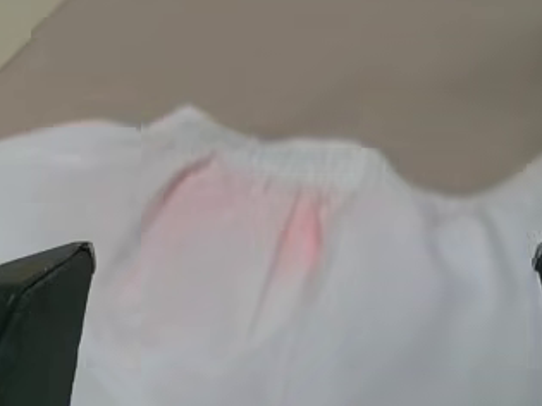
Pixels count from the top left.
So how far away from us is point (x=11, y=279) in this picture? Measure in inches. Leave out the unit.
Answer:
3.2
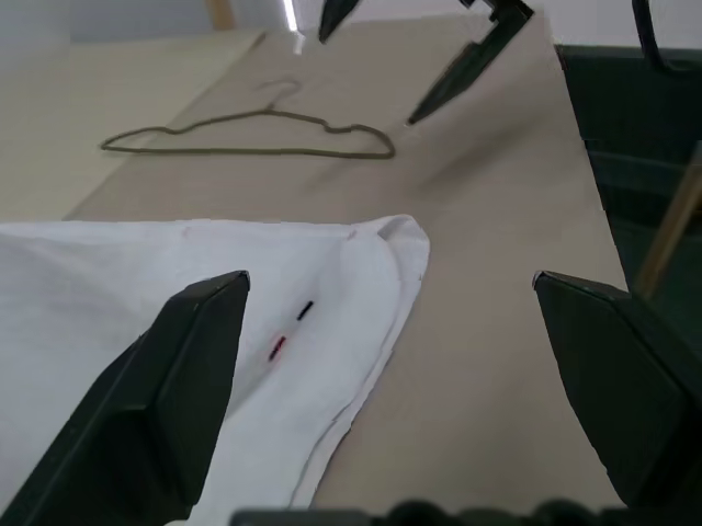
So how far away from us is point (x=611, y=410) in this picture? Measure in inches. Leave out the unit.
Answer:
2.9
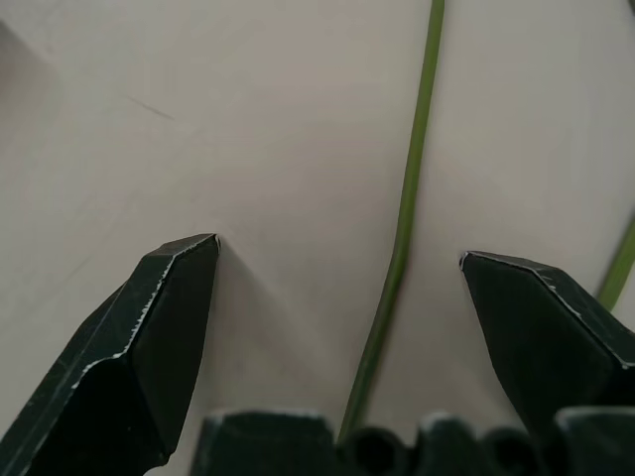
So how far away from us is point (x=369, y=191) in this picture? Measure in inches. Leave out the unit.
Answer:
4.2
